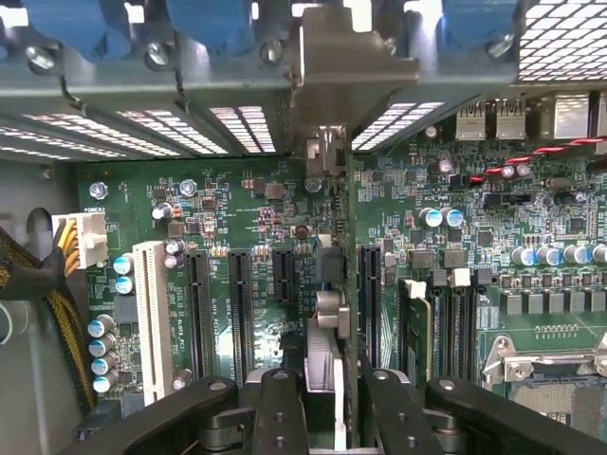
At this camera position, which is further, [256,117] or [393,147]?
[393,147]

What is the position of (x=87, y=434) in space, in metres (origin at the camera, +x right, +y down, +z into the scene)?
(-0.096, 0.090, 0.165)

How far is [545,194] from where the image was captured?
181 millimetres

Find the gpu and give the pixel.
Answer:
(333, 236)

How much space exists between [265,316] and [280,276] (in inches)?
0.89

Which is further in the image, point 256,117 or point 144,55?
point 256,117

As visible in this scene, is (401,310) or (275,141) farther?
(401,310)

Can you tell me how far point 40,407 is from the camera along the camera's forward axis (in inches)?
6.12

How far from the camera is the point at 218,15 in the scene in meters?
0.055

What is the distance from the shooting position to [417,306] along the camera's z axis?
16.5 centimetres

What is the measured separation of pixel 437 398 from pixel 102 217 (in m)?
0.158

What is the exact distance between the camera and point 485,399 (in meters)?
0.093

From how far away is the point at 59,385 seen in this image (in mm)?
167

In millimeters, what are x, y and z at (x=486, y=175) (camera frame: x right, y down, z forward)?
(80, -25, 162)

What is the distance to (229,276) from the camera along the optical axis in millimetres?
177

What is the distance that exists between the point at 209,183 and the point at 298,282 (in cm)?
6.4

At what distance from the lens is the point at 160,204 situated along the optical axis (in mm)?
175
